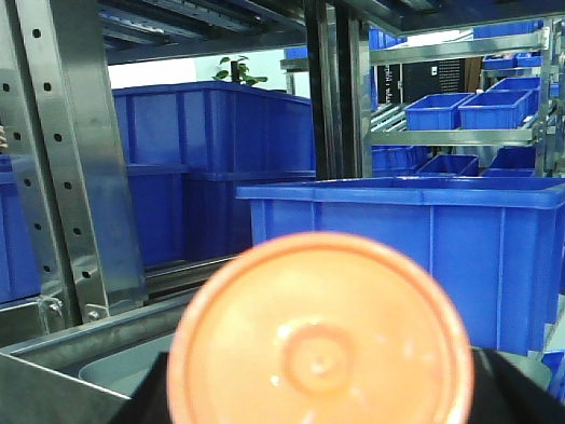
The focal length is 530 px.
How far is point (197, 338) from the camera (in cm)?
9.5
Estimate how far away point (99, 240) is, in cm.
58.4
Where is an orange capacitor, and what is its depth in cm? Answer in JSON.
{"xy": [320, 364], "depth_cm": 9.3}
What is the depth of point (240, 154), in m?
1.01
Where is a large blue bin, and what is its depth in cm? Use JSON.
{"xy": [215, 126], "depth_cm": 97.5}
